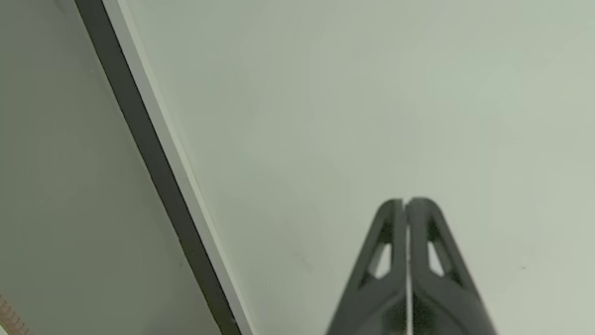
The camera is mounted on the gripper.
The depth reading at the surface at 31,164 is 65 cm.
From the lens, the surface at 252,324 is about 99 cm away.
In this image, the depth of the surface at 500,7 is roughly 59 cm.
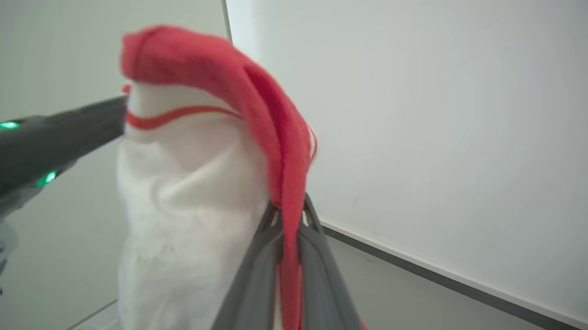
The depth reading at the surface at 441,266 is 66 cm.
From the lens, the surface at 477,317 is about 54 cm away.
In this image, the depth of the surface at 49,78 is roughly 41 cm.
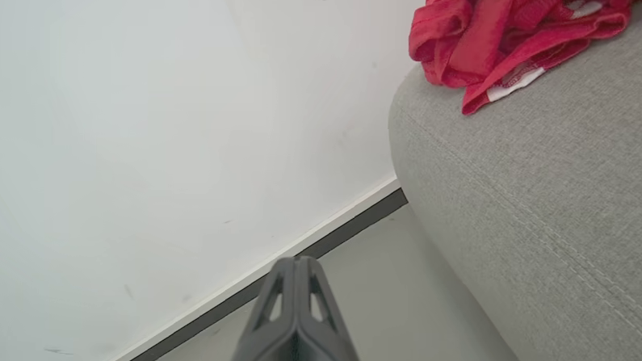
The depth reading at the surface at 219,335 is 84 cm.
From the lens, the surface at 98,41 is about 60 cm away.
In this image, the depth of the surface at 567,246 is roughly 21 cm.
